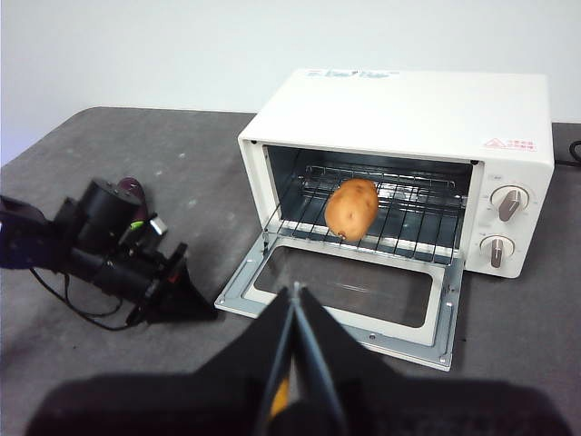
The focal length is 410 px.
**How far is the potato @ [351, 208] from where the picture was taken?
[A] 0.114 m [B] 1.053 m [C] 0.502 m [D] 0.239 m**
[C] 0.502 m

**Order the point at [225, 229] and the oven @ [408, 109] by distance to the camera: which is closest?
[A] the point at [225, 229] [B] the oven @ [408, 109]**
[B] the oven @ [408, 109]

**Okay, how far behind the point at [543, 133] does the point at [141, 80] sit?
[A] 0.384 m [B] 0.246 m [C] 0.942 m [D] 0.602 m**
[D] 0.602 m

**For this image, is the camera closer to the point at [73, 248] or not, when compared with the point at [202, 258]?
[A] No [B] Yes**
[B] Yes

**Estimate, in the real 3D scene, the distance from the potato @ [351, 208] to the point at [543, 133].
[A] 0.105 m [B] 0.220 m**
[B] 0.220 m

